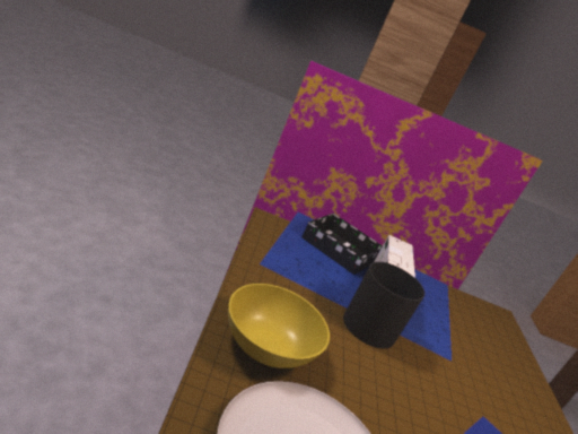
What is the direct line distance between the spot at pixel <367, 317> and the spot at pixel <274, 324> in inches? About 6.8 inches.
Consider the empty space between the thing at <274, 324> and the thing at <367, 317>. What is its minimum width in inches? About 4.2 inches.
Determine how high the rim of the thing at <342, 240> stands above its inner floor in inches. About 1.7 inches.
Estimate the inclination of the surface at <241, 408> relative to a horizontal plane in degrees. About 26°.
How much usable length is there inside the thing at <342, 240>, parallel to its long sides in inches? About 6.0 inches.
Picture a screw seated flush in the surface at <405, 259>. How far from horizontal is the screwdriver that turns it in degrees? About 90°.
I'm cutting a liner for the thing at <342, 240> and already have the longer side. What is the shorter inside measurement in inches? About 4.7 inches.
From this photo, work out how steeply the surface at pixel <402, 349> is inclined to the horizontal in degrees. About 0°.
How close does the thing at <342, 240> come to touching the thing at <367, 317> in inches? About 4.9 inches.
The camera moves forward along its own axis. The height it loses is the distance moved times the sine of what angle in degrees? About 25°.
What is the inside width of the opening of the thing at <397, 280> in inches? About 4.2 inches.
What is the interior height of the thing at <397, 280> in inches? About 4.6 inches.
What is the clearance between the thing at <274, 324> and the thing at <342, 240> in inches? About 11.3 inches.
